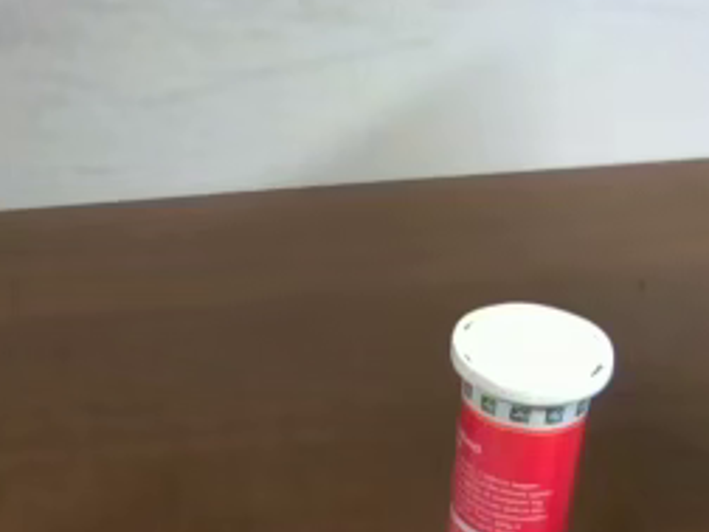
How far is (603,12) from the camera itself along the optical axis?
625 mm

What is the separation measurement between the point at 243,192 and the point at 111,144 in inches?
3.75

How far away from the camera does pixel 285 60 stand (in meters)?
0.593

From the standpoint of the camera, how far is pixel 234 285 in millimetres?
513

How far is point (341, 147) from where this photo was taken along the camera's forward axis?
2.062ft

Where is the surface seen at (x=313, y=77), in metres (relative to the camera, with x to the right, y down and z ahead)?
(-0.029, -0.122, 0.603)

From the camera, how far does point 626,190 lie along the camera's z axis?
635 millimetres

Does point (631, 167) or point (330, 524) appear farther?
point (631, 167)

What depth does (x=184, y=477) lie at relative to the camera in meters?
0.367

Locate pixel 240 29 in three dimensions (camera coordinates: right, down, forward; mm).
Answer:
(-73, -148, 579)

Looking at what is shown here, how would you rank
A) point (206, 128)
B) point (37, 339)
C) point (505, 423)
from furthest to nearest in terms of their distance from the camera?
point (206, 128), point (37, 339), point (505, 423)

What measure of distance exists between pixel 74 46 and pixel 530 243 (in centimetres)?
30.4

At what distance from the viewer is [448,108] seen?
0.632 metres

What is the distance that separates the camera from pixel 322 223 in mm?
582

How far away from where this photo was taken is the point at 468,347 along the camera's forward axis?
20.9 cm

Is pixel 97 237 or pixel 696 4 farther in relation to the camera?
pixel 696 4

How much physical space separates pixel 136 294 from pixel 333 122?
0.635 feet

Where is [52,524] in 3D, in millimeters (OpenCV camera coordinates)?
(-117, 101, 337)

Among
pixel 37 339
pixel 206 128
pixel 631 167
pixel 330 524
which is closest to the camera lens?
pixel 330 524

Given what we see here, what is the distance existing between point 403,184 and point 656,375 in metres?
0.249

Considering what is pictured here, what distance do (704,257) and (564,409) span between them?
1.251 ft

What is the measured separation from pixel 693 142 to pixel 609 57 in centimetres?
9.4
